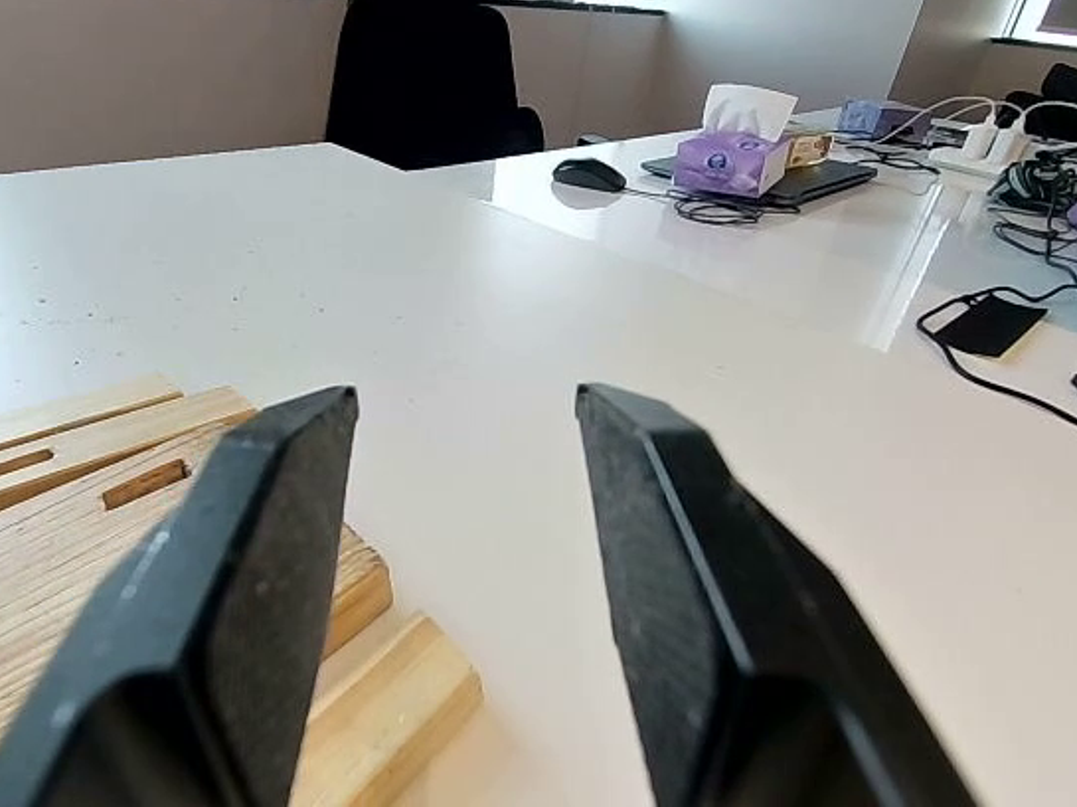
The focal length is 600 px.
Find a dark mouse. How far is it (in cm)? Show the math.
Location: (585, 173)
Edges: (558, 168), (625, 179)
Size in the image = √((625 - 558)² + (179 - 168)²) = 68 px
Real size ≈ 9.1 cm
Depth = focal length × real size / size in the image = 600 × 9.1 / 68 = 80.3 cm
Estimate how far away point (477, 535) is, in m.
0.284
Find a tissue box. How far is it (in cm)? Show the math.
Location: (718, 163)
Edges: (677, 160), (785, 168)
Size in the image = √((785 - 677)² + (168 - 160)²) = 108 px
Real size ≈ 13.5 cm
Depth = focal length × real size / size in the image = 600 × 13.5 / 108 = 75.0 cm
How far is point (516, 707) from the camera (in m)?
0.216
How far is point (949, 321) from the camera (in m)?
0.509
